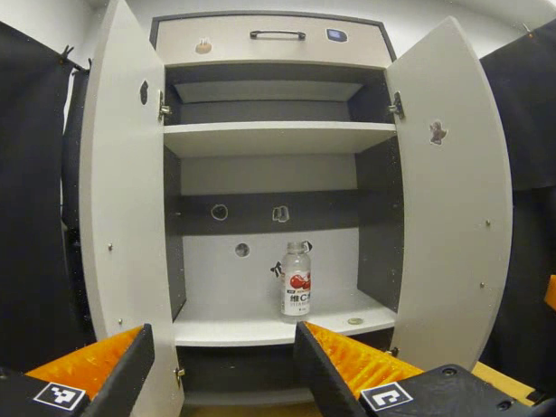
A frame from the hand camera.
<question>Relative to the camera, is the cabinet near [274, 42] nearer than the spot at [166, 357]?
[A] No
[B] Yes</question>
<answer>A</answer>
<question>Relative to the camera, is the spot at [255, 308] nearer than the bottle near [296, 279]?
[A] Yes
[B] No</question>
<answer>B</answer>
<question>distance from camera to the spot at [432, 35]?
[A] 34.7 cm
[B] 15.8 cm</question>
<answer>A</answer>
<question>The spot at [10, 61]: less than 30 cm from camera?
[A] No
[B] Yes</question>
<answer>A</answer>
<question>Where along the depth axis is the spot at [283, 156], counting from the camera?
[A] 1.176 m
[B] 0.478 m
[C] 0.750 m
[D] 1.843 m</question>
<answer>C</answer>
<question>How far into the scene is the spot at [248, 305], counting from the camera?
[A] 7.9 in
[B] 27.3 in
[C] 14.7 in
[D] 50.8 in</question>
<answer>B</answer>
